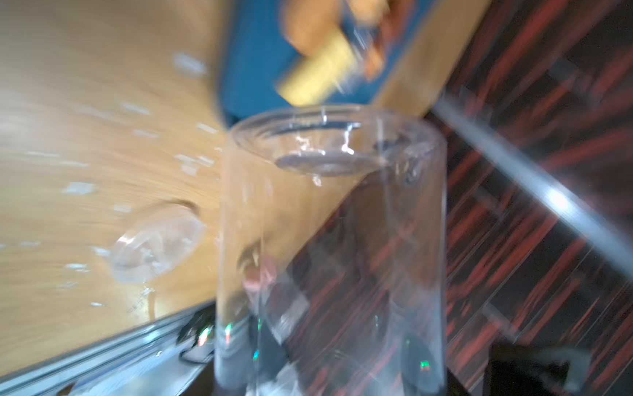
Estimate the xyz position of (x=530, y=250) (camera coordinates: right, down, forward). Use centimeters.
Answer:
(62.3, 14.4, 69.5)

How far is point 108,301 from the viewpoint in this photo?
20.2 cm

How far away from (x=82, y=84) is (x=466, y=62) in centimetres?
74.5

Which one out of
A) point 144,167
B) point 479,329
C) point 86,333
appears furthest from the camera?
point 479,329

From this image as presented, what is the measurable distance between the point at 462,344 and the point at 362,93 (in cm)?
72.6

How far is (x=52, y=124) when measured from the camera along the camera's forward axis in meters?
0.098

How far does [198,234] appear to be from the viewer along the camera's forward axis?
0.238 meters

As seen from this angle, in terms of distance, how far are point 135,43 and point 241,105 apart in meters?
0.066

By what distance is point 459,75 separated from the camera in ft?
2.151

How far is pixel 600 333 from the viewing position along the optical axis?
2.076 ft

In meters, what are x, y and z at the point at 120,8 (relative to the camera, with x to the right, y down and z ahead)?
(-0.069, -0.062, 0.090)

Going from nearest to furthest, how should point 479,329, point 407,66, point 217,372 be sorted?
point 217,372 < point 407,66 < point 479,329

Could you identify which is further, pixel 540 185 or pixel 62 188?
pixel 540 185

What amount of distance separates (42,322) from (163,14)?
0.658 feet

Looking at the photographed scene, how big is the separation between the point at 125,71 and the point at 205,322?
0.441 m

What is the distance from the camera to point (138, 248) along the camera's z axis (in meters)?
0.184

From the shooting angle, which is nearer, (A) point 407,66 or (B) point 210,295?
(A) point 407,66

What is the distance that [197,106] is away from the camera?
0.140 meters

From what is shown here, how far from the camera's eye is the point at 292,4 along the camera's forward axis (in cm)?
13.1

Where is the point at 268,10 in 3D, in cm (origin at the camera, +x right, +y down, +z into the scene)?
(-2.4, -9.0, 13.0)

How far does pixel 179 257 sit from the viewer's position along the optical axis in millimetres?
240

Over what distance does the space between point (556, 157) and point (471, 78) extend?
0.904ft

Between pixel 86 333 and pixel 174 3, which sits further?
pixel 86 333
